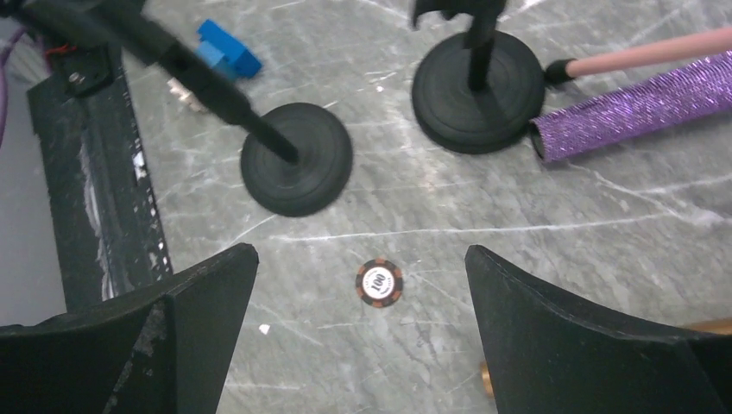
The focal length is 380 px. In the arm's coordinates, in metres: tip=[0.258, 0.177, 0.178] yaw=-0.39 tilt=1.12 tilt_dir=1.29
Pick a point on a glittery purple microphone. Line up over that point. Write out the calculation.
Glittery purple microphone: pixel (682, 95)
Spot straight below the gripper: (410, 274)
Gap right in the image ≈ 0.203 m
Gap up in the image ≈ 0.122 m
Image right, in the arm's axes = (cos(yaw), sin(yaw)) = (cos(-0.39), sin(-0.39)) = (0.925, -0.380)
Image up, in the arm's axes = (-sin(yaw), cos(yaw)) = (0.380, 0.925)
Move = gap right × image right + gap up × image up = 0.203 × (0.925, -0.380) + 0.122 × (0.380, 0.925) = (0.234, 0.036) m
Goal = tip + move = (0.258, 0.177) + (0.234, 0.036) = (0.492, 0.213) m
Length of the move = √(0.234² + 0.036²) = 0.237 m
Lined up before the move (within 0.02 m)? 0.237 ≥ 0.02, so no
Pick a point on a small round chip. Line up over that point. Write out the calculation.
Small round chip: pixel (380, 284)
Spot straight below the gripper: (410, 274)
Gap right in the image ≈ -0.026 m
Gap up in the image ≈ -0.007 m
Image right, in the arm's axes = (cos(yaw), sin(yaw)) = (cos(-0.39), sin(-0.39)) = (0.925, -0.380)
Image up, in the arm's axes = (-sin(yaw), cos(yaw)) = (0.380, 0.925)
Move = gap right × image right + gap up × image up = -0.026 × (0.925, -0.380) + (-0.007) × (0.380, 0.925) = (-0.027, 0.003) m
Goal = tip + move = (0.258, 0.177) + (-0.027, 0.003) = (0.231, 0.180) m
Length of the move = √((-0.027)² + 0.003²) = 0.027 m
Lined up before the move (within 0.02 m)? 0.027 ≥ 0.02, so no
